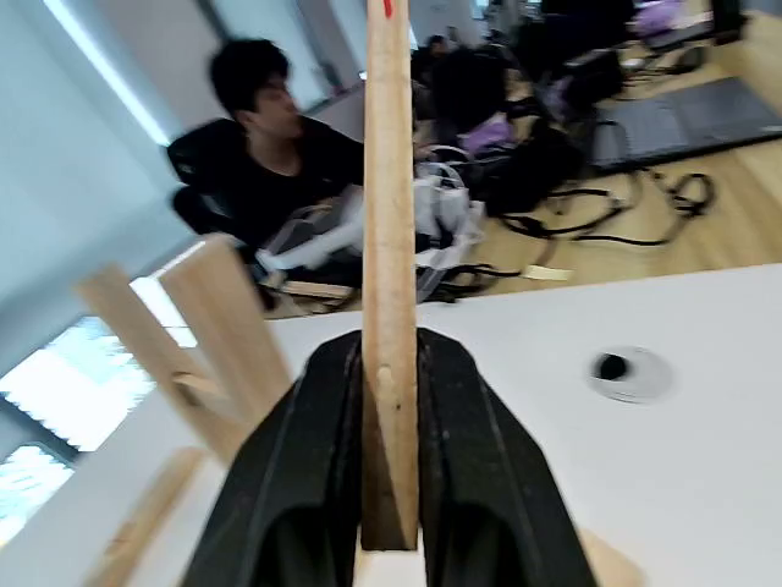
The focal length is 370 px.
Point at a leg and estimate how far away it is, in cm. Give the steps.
Location: (389, 243)
Opposite edges: (363, 275), (414, 275)
Size in the image = 414 - 363 = 51 px
Real size ≈ 1.3 cm
Depth = focal length · real size / size in the image = 370 · 1.3 / 51 = 9.4 cm
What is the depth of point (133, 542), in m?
0.33
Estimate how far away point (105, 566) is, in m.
0.32
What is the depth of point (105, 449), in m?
0.46
